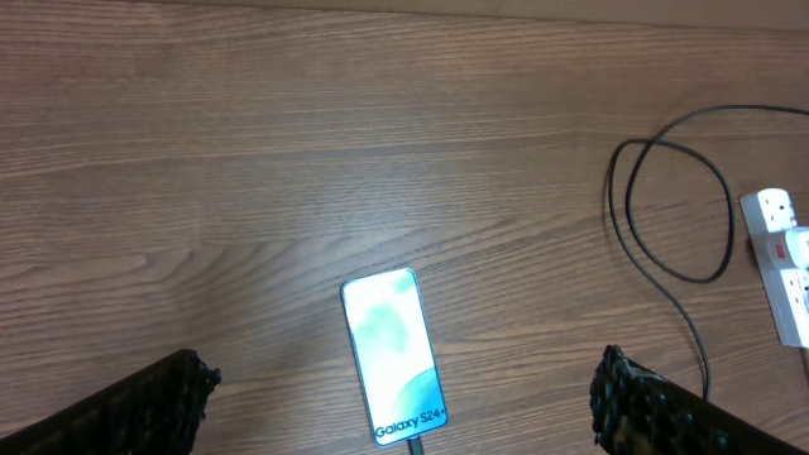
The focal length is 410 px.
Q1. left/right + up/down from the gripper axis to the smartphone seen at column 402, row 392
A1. 0.2 cm to the left, 24.4 cm down

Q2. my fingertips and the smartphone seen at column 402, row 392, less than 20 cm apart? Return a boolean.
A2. False

